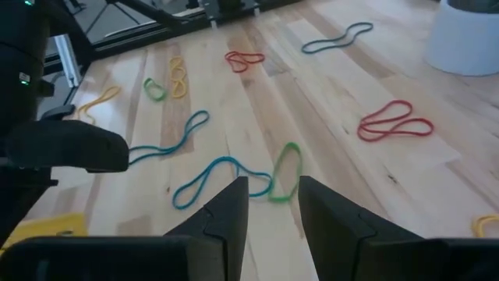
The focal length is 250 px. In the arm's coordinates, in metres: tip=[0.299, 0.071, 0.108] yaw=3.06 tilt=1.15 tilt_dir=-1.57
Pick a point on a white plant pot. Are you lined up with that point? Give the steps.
White plant pot: at (461, 54)
Going straight down, the gripper lands at: (292, 279)
Offset right in the picture ≈ 0.238 m
Offset up in the picture ≈ 0.235 m
Picture right, in the arm's axes = (cos(yaw), sin(yaw)) = (cos(3.06), sin(3.06)) = (-0.997, 0.082)
Picture up, in the arm's axes = (-sin(yaw), cos(yaw)) = (-0.082, -0.997)
Move = offset right × picture right + offset up × picture up = 0.238 × (-0.997, 0.082) + 0.235 × (-0.082, -0.997) = (-0.257, -0.215) m
Goal = tip + move = (0.299, 0.071) + (-0.257, -0.215) = (0.042, -0.144) m
Length of the move = √((-0.257)² + (-0.215)²) = 0.335 m
Lined up (within 0.02 m)? 0.335 ≥ 0.02, so no
